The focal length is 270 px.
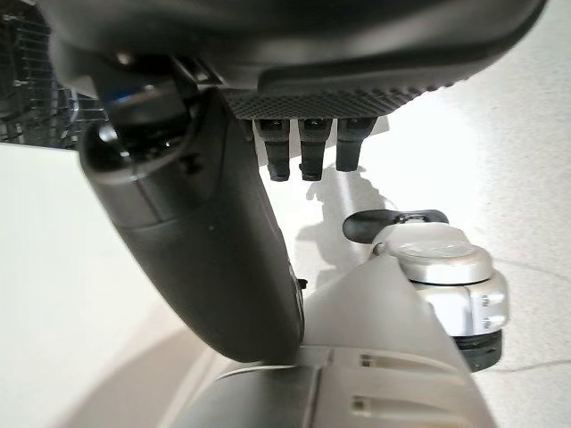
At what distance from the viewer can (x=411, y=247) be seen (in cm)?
25.5

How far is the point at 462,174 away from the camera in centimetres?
57.2

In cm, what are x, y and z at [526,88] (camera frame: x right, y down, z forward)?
(48.2, -26.4, 53.7)

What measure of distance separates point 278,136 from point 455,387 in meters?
0.13

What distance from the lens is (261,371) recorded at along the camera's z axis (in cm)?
10.0

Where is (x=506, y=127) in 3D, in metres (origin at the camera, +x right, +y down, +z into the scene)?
(0.448, -0.191, 0.549)

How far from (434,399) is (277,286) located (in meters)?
0.07

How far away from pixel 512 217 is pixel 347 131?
0.60m

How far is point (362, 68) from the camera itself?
5.6 centimetres

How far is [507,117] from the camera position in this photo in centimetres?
54.8

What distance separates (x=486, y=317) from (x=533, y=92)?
0.58 metres

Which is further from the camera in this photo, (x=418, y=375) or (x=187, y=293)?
(x=418, y=375)

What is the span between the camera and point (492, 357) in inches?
8.42

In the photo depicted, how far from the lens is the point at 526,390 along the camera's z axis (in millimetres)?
578

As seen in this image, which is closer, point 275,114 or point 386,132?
point 275,114

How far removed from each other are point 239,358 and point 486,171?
66.1cm

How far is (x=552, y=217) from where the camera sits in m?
0.54

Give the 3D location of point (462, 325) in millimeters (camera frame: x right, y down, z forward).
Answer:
(136, 80, 207)

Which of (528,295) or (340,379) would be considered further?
(528,295)

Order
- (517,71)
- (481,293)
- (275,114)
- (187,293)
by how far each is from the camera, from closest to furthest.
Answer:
(187,293) → (275,114) → (481,293) → (517,71)

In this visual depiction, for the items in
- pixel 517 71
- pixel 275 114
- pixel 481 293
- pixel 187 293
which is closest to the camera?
pixel 187 293

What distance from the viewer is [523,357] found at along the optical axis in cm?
57.5
